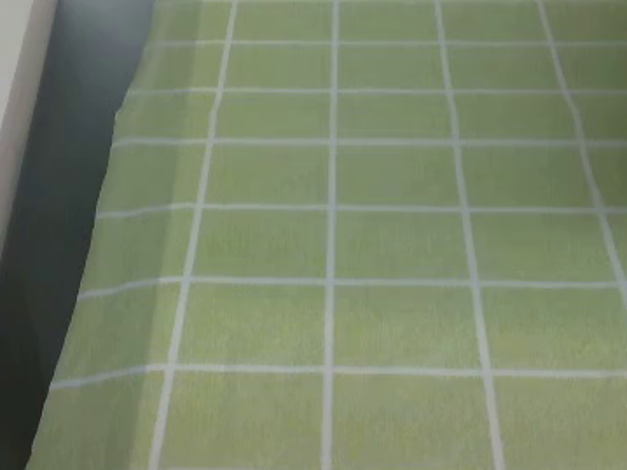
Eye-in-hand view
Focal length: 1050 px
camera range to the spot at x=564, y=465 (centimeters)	29.5
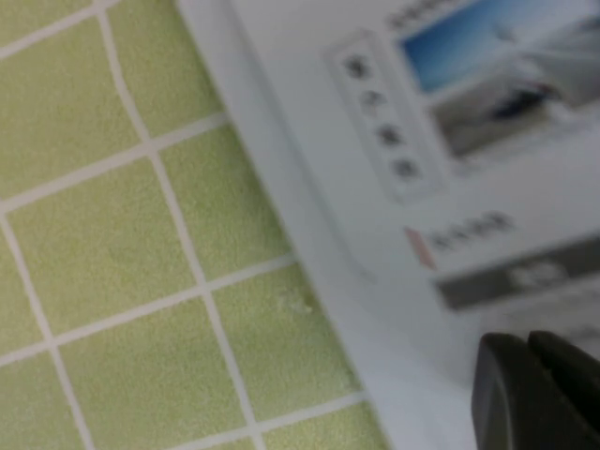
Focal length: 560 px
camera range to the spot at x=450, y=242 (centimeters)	13.3
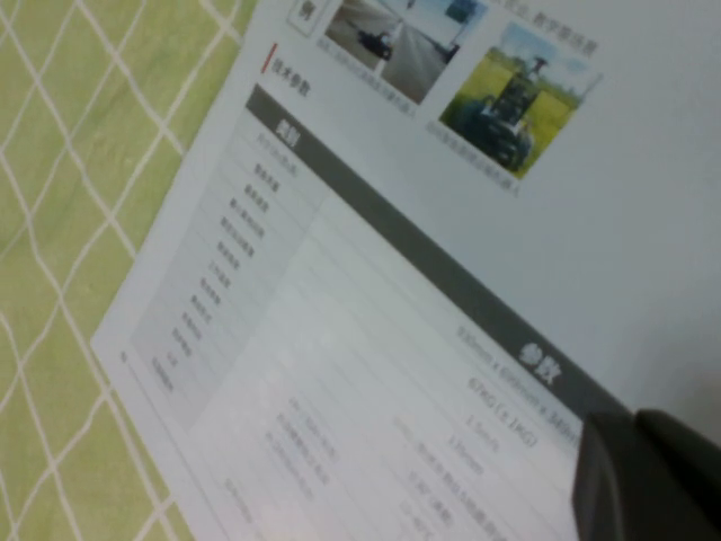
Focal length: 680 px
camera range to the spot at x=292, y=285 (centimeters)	17.8
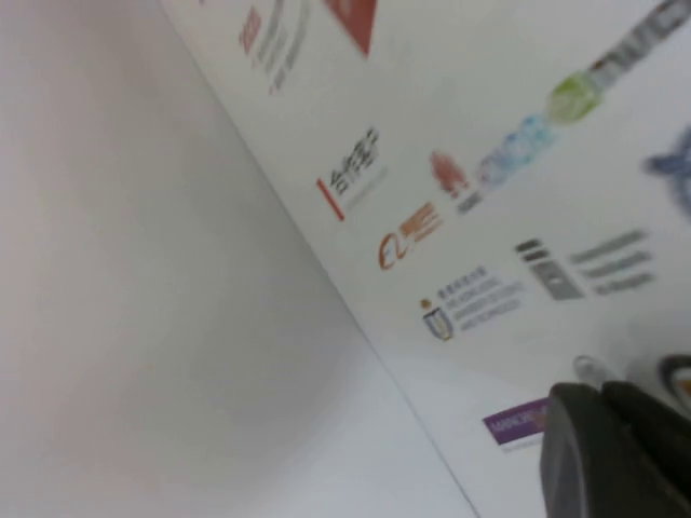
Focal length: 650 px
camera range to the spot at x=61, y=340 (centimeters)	16.6
